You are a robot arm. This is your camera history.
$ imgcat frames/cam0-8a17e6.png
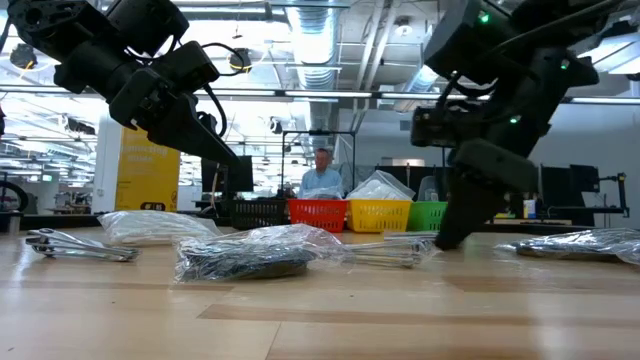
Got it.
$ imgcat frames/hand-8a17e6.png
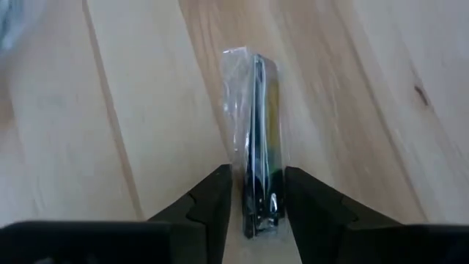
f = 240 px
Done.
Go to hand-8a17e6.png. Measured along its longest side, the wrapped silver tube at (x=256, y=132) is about 3 inches.
